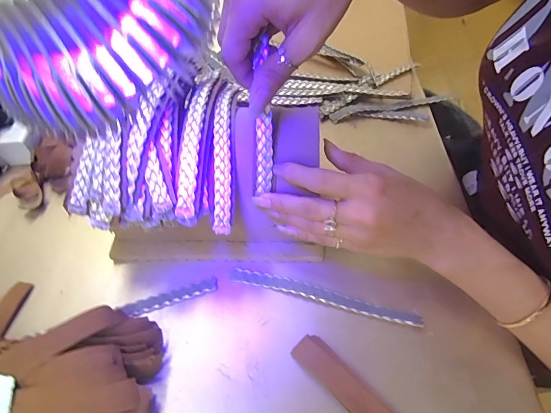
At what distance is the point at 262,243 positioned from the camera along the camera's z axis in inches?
13.33

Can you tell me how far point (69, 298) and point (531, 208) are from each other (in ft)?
1.244

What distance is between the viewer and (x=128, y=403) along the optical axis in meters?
0.244

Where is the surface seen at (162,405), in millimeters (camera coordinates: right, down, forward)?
(-89, 156, 272)

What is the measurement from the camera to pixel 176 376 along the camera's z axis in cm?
28.4

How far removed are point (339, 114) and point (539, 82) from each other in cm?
23.5

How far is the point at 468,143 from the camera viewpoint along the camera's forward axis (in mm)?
427

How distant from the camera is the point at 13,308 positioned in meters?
0.307

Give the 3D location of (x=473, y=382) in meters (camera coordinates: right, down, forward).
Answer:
(0.156, 0.140, 0.286)

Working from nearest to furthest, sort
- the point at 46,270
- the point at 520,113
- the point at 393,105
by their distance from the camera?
1. the point at 520,113
2. the point at 46,270
3. the point at 393,105

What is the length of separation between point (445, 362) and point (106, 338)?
27.3 cm

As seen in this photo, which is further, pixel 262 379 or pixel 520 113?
pixel 262 379

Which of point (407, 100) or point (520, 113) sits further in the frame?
point (407, 100)

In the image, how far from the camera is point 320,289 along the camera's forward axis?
1.048ft

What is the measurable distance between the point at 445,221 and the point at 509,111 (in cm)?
8.7

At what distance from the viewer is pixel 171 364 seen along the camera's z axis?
290 millimetres

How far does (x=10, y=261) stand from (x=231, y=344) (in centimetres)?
24.3

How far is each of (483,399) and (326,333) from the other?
0.126 metres

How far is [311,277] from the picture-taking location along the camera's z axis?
1.075 feet

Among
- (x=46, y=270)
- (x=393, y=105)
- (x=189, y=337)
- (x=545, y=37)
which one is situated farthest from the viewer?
(x=393, y=105)

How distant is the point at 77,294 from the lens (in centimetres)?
32.0

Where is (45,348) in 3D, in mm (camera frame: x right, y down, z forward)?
(-167, 103, 246)

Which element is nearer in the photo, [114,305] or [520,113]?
[520,113]
